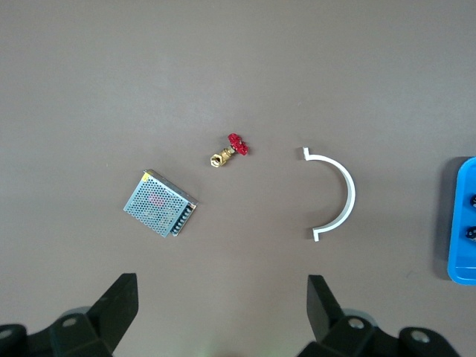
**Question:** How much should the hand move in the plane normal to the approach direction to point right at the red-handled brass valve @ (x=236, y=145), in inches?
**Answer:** right by 0.1 inches and up by 3.8 inches

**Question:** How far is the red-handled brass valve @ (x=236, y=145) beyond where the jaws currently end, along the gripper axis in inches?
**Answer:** 16.3 inches

